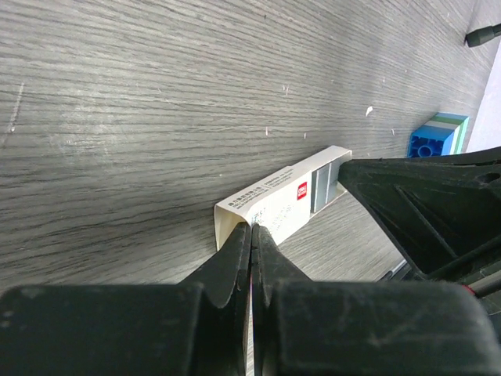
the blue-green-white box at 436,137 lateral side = right
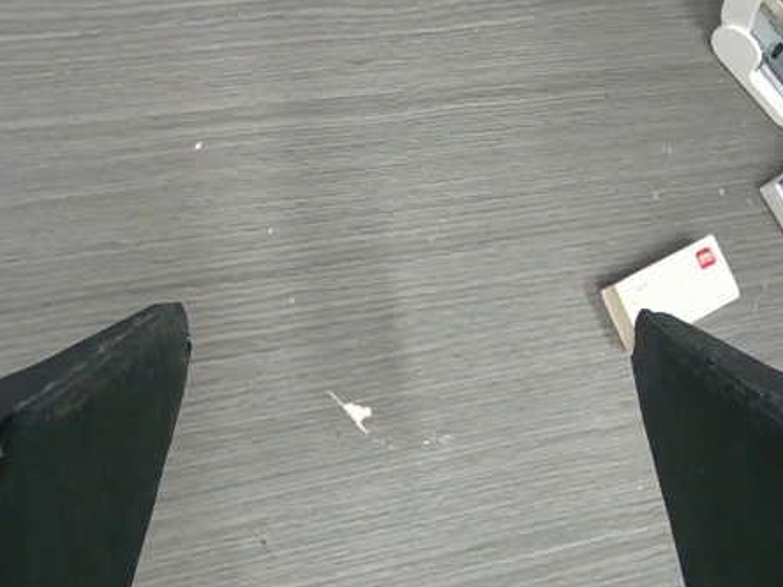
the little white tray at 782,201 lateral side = right
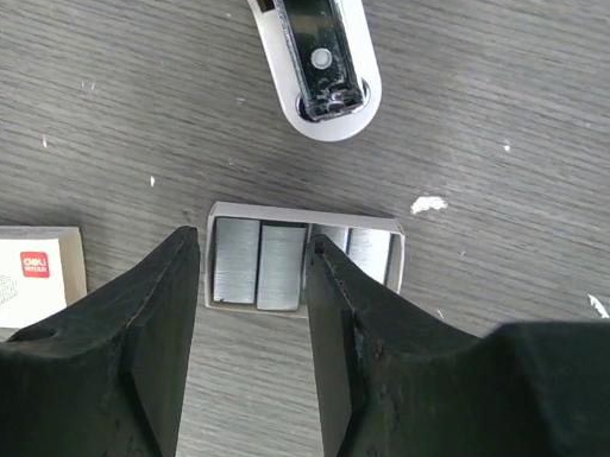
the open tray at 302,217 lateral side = right
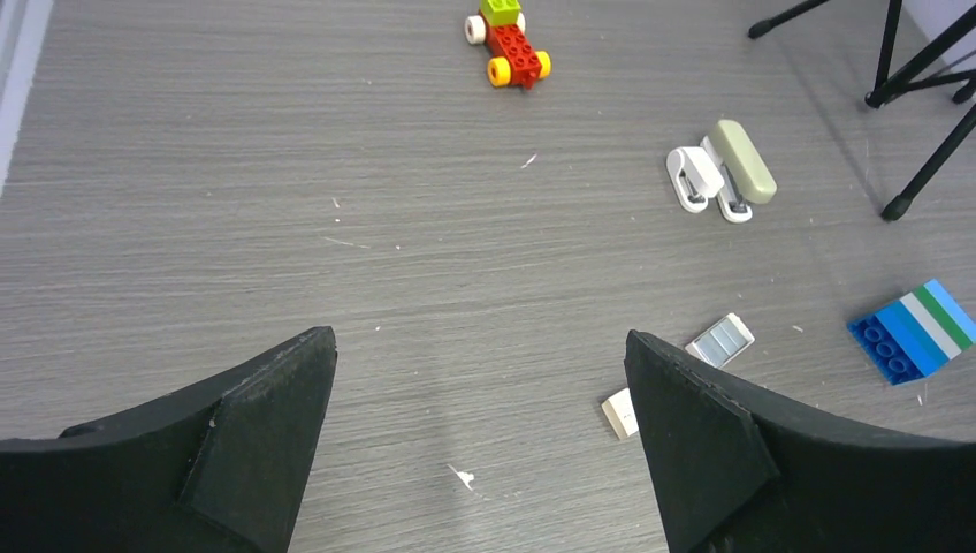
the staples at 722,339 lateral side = right
